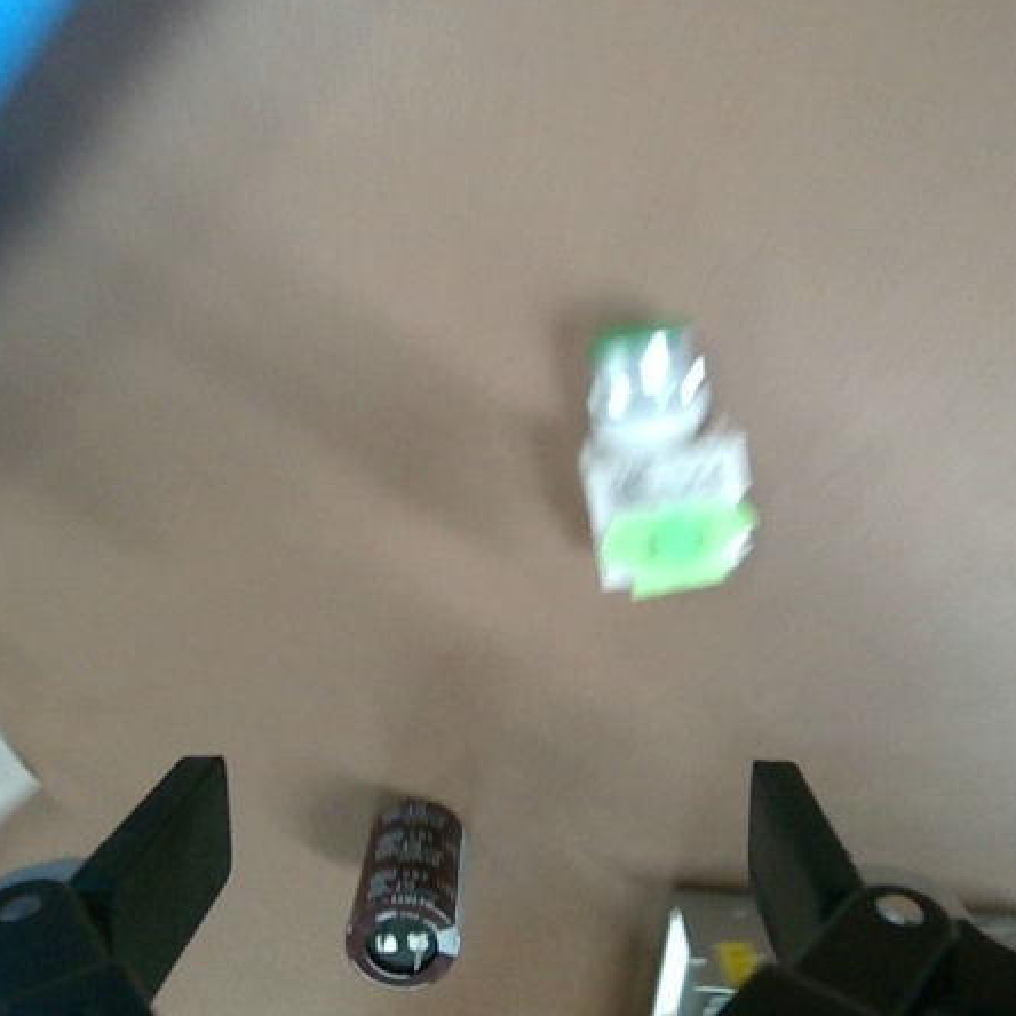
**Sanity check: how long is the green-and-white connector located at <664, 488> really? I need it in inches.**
~2.5 inches

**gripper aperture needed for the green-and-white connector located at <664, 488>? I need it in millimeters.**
~40 millimeters

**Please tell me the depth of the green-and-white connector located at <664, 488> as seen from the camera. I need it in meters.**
~0.209 meters

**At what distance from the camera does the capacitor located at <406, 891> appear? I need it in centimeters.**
~23.1 centimeters

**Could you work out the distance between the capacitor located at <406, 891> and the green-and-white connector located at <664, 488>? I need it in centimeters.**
~12.6 centimeters

